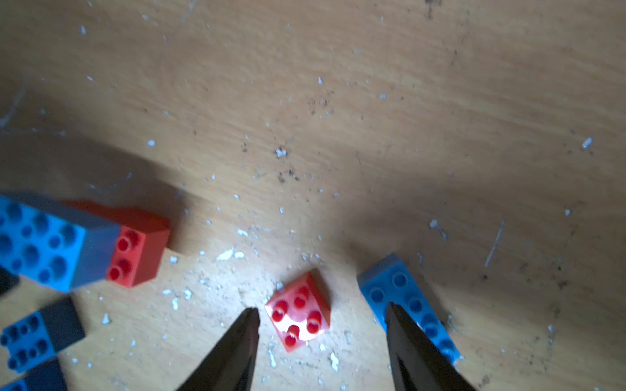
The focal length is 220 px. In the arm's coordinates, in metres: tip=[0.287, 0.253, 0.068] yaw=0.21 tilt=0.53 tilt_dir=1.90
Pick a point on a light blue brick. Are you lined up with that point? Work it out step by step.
Light blue brick: pixel (57, 242)
Where the gripper would land: (323, 277)
Gap right in the image ~ -0.133 m
Gap up in the image ~ 0.028 m
Image right, in the arm's axes = (cos(yaw), sin(yaw)) = (cos(0.21), sin(0.21)) = (0.978, 0.208)
Image up, in the arm's axes = (-sin(yaw), cos(yaw)) = (-0.208, 0.978)
Move = gap right * image right + gap up * image up = -0.133 * (0.978, 0.208) + 0.028 * (-0.208, 0.978) = (-0.136, 0.000) m
Goal = tip + move = (0.287, 0.253) + (-0.136, 0.000) = (0.151, 0.253) m
Length of the move = sqrt((-0.136)**2 + 0.000**2) = 0.136 m
Lined up (within 0.02 m)? 0.136 >= 0.02, so no
